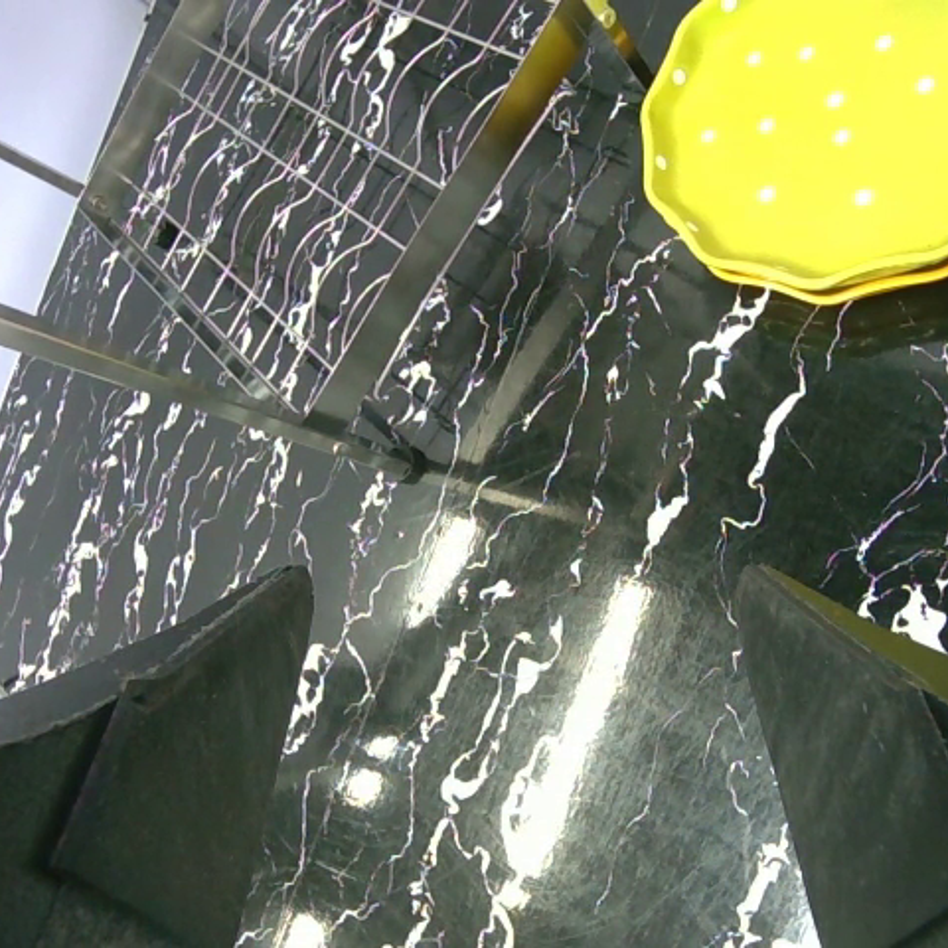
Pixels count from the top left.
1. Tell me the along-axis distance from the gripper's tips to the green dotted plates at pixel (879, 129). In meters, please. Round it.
About 0.25 m
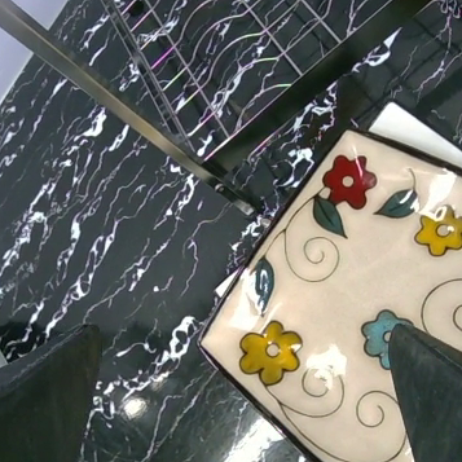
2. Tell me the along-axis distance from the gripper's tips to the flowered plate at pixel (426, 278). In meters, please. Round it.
About 0.13 m
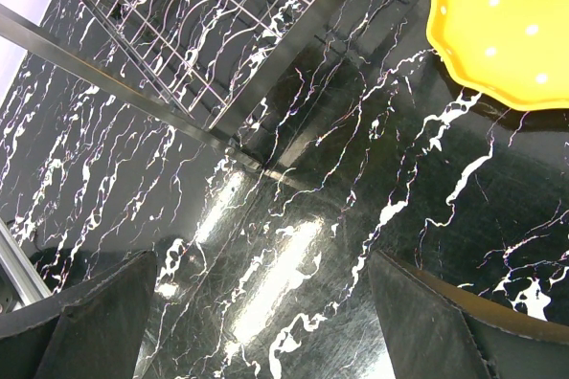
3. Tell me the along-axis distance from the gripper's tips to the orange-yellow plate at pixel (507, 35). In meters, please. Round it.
About 0.22 m
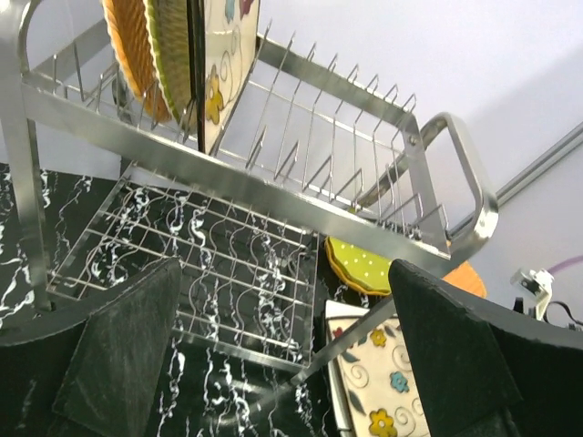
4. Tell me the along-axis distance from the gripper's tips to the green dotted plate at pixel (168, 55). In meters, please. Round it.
About 0.18 m
